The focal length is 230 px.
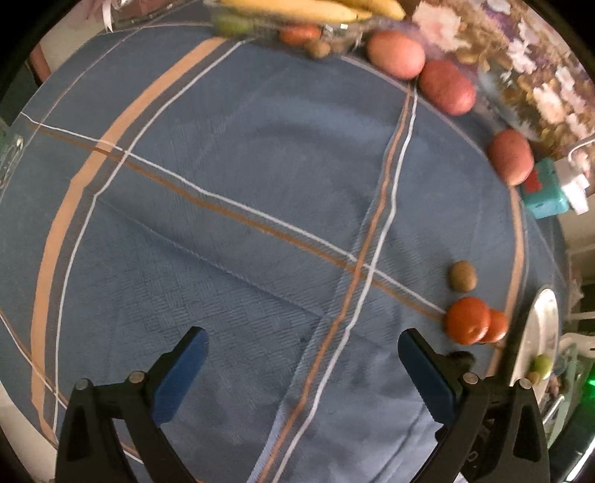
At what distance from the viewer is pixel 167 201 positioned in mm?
127

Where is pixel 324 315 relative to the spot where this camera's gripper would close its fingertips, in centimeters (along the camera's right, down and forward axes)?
(1.5, 0.0, 0.8)

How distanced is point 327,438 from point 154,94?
313 millimetres

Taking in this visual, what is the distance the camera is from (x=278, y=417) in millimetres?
122

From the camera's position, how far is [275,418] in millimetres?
122

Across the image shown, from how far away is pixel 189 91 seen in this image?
0.458 ft

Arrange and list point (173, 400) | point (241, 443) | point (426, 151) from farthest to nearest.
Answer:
point (426, 151), point (241, 443), point (173, 400)

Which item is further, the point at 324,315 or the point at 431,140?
the point at 431,140

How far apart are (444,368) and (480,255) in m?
0.17

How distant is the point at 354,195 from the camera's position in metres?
0.15

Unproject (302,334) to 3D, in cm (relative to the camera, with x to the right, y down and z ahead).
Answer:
(0.1, 4.5, 13.4)

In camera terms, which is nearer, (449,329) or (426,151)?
(449,329)

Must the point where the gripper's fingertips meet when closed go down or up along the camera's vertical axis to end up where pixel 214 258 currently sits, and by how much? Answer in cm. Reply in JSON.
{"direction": "up", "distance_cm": 3.6}

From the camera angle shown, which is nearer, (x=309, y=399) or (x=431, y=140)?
(x=309, y=399)

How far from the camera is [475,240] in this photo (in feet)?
0.58

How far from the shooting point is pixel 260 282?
0.13 metres

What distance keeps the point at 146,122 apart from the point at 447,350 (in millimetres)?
313

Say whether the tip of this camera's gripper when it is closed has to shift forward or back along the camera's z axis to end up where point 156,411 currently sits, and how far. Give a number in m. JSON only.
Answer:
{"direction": "back", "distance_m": 0.080}

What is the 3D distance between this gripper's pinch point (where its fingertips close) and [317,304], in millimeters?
15

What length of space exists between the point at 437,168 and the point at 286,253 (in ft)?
0.54

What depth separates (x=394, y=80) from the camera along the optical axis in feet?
0.63

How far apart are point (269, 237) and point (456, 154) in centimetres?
22.1

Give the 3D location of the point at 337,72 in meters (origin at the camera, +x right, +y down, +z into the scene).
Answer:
(0.038, -0.192, 0.173)

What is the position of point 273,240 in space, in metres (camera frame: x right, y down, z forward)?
(-0.016, -0.012, 0.139)

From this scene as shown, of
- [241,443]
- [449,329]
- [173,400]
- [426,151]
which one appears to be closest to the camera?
[173,400]

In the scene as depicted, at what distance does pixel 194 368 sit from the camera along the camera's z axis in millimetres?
85

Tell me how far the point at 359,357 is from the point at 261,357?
0.06 meters
